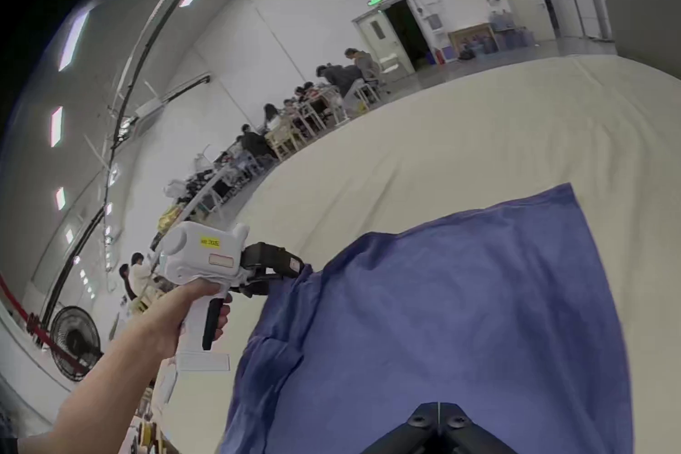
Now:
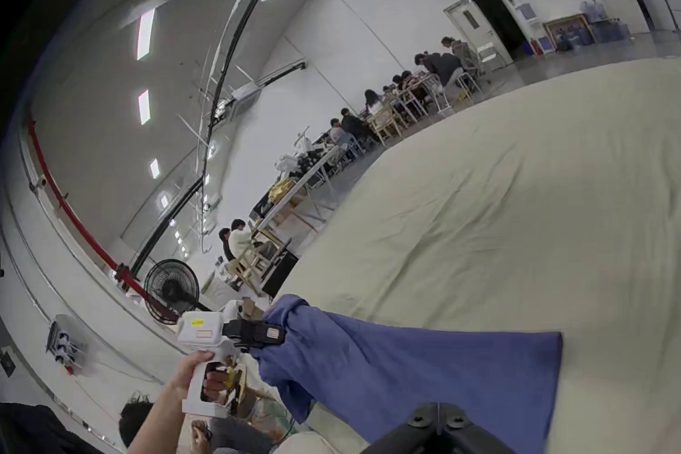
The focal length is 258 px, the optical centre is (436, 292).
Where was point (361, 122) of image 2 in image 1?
[260, 138]
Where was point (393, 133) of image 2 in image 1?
[291, 149]
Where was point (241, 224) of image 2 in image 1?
[140, 258]
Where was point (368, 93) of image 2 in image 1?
[268, 108]
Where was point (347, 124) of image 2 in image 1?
[246, 142]
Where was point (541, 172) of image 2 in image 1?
[414, 177]
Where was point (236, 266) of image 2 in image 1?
[139, 305]
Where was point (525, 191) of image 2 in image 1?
[396, 199]
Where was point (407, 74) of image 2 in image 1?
[309, 85]
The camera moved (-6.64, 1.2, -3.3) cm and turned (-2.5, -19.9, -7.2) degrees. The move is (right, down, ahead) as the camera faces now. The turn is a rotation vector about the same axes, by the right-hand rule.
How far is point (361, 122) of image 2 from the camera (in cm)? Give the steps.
Match in image 1: (260, 138)
Lens distortion: too large to triangulate
Depth by eye ≈ 490.7 cm
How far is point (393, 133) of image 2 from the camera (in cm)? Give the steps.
Match in image 1: (291, 149)
Lens distortion: too large to triangulate
Depth by eye ≈ 496.7 cm
